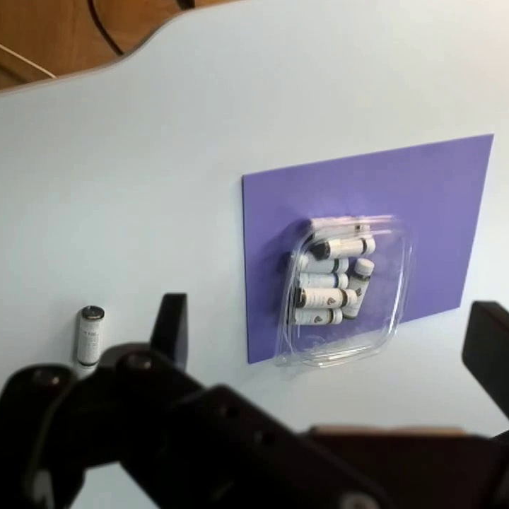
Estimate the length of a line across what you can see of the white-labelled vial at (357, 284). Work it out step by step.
Actual span ~ 8.1 cm
Edge pixels: (346, 318), (366, 259)
Span in pixels = sqrt((366 - 346)**2 + (318 - 259)**2) = 62 px
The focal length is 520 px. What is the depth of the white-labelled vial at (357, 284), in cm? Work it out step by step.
Depth = focal length * actual span / span in pixels = 520 * 8.1 / 62 = 67.9 cm
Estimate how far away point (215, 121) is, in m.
0.506
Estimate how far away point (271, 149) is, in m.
0.539
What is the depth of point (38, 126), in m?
0.457
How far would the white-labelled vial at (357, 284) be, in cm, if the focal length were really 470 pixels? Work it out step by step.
Depth = focal length * actual span / span in pixels = 470 * 8.1 / 62 = 61.4 cm
